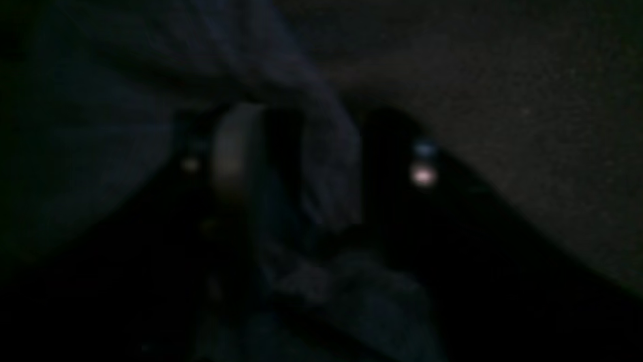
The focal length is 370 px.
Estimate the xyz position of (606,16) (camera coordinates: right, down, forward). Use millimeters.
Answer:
(83, -48, 107)

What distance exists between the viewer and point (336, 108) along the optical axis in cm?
10.3

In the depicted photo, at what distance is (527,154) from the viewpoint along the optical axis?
11.5cm

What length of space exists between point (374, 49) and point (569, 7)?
58 mm

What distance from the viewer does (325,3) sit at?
0.342 ft

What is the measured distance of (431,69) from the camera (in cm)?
10.9

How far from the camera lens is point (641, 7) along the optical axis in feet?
0.35

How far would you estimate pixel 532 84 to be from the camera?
0.11 m

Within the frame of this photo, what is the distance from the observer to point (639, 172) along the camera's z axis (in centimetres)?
11.8

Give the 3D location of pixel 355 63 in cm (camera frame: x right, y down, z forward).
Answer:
(1.0, -3.4, 10.6)

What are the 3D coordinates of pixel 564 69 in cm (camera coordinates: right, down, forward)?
(7.2, -3.3, 11.0)

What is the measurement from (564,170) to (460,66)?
4.7 cm

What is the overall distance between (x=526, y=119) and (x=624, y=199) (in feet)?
0.14

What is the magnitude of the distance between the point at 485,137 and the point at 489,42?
0.03 m

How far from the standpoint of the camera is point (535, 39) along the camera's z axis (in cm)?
10.8

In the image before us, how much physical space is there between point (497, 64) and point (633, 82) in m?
0.04

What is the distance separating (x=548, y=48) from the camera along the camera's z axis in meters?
0.11
